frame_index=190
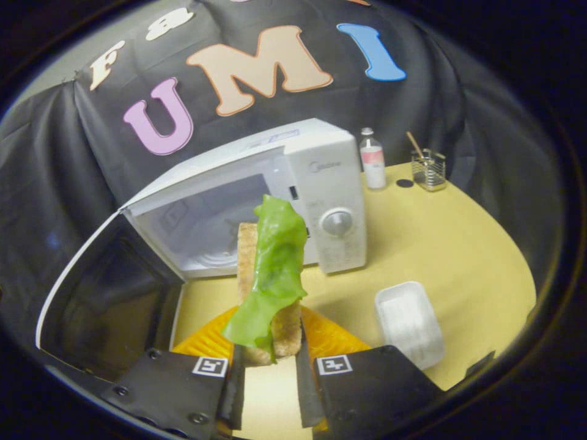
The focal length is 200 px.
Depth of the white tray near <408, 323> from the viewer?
222 millimetres.
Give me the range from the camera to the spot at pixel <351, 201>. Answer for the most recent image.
249 millimetres.
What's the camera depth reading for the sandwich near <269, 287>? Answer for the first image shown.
92 millimetres.
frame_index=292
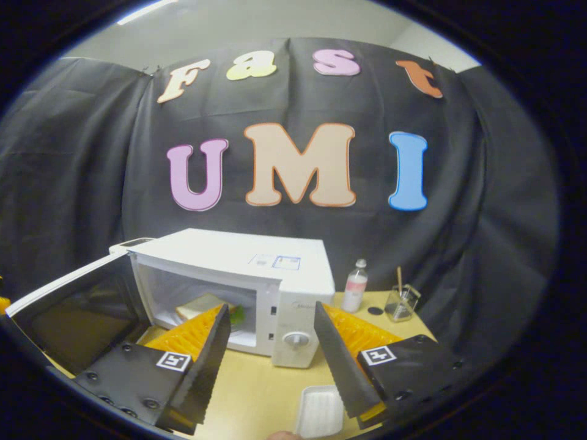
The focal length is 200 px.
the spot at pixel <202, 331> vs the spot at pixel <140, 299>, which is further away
The spot at pixel <140, 299>.
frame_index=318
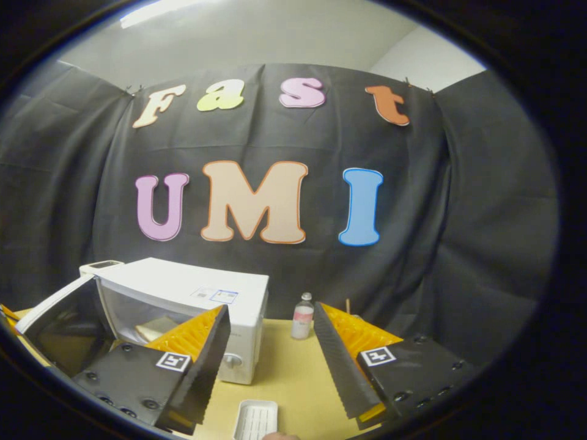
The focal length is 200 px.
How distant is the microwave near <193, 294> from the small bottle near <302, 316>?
357 millimetres.
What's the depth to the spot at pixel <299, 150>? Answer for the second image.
617 millimetres.
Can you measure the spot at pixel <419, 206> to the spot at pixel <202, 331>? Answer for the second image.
750 millimetres.
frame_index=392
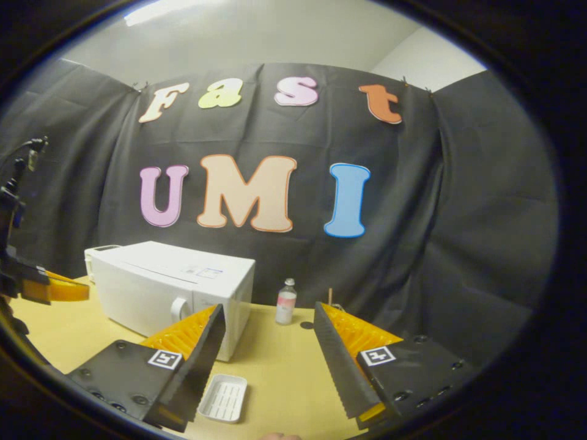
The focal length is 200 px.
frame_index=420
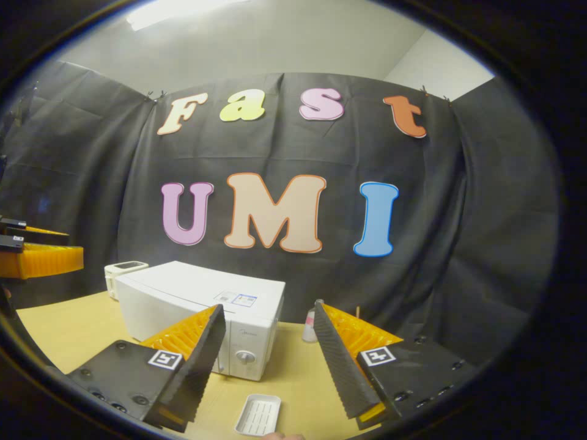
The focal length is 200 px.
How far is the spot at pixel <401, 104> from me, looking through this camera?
674 millimetres.
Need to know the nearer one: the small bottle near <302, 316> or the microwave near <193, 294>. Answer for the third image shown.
The microwave.
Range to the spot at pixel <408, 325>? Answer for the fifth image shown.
695 millimetres.
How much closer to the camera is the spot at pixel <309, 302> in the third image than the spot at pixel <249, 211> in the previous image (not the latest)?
147 millimetres.
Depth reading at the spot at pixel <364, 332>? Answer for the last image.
99 millimetres.
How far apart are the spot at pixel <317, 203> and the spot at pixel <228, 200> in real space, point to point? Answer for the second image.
311 millimetres.
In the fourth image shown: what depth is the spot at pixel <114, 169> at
705 millimetres.
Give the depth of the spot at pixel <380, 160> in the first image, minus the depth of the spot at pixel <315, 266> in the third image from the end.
-209 millimetres.
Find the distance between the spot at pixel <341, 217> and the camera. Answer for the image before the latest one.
730 millimetres.
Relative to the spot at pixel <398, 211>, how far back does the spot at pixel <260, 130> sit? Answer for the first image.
99 millimetres.
